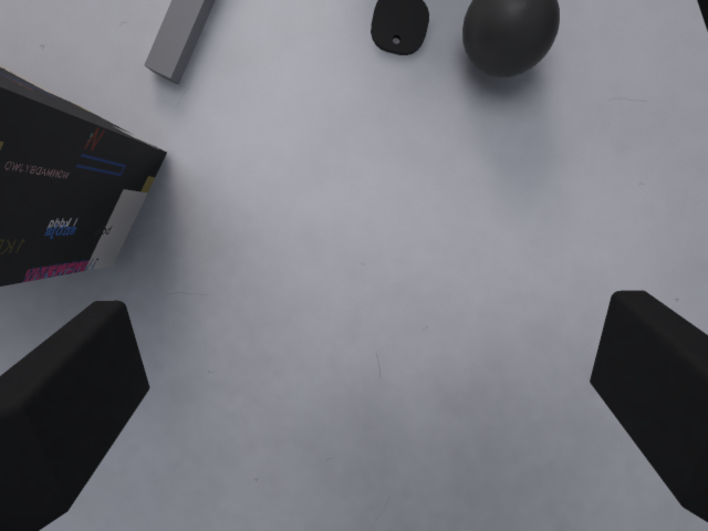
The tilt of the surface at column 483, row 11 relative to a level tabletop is 51°.
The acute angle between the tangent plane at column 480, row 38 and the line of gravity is 27°.
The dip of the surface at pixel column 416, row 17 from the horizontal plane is 0°.
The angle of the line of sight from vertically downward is 6°.
